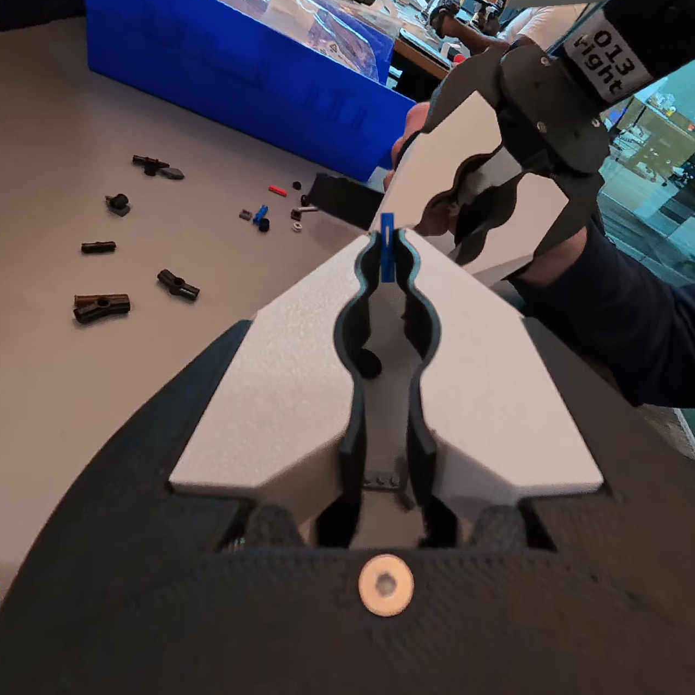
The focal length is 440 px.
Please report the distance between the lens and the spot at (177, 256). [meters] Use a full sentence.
From the lens, the spot at (177, 256) is about 0.286 m away.

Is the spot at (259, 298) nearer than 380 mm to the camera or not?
Yes.

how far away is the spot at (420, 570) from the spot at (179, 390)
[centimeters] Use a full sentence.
As the crow flies, the spot at (179, 390) to the spot at (420, 570) is 5.1 cm.

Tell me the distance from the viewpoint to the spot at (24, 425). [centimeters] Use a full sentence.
The estimated depth of the spot at (24, 425) from the camera is 20.0 cm.

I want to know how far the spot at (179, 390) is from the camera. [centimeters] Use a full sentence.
From the viewpoint of this photo, the spot at (179, 390) is 8.3 cm away.

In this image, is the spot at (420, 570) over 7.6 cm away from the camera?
No.

